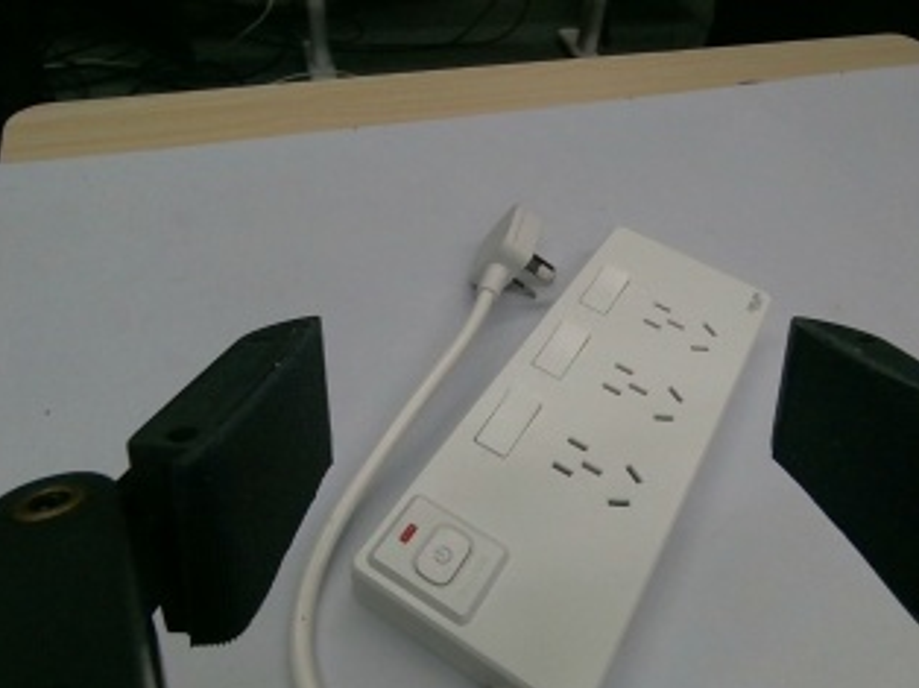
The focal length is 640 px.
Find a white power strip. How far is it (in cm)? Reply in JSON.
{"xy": [510, 554], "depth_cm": 21.1}
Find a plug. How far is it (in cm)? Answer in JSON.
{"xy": [510, 264], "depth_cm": 29.6}
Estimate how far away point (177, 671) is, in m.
0.200
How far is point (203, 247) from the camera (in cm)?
31.5
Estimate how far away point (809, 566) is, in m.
0.246
